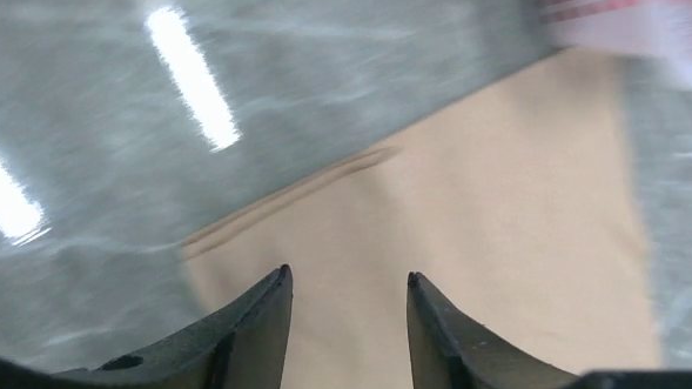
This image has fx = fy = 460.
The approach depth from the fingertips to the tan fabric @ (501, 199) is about 12.7 cm.
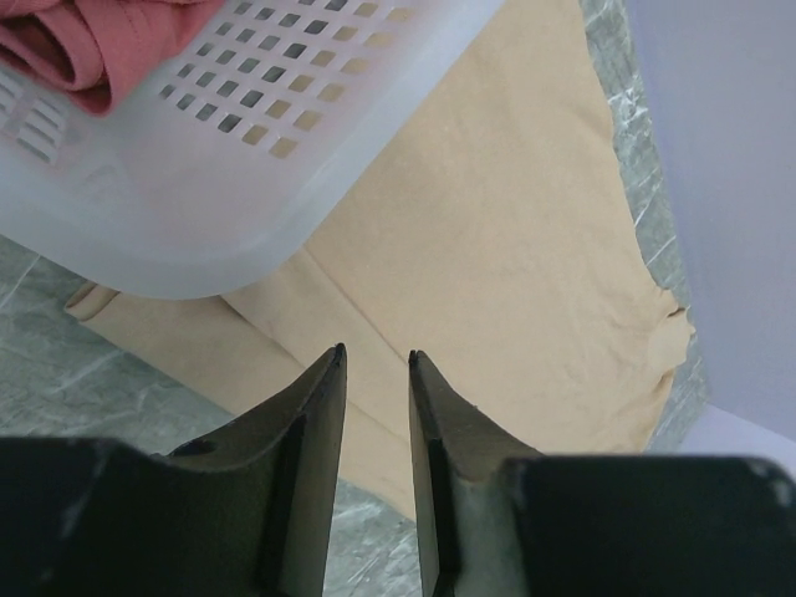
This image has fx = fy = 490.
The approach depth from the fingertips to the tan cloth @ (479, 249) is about 15.9 cm.
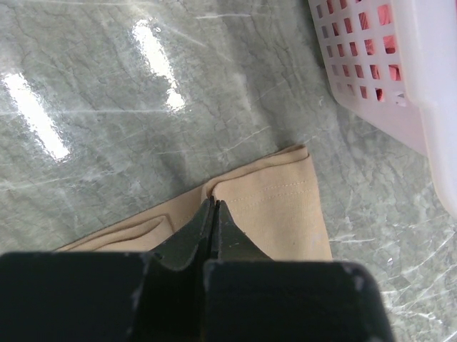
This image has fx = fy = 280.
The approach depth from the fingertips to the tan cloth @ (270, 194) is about 2.4 cm.
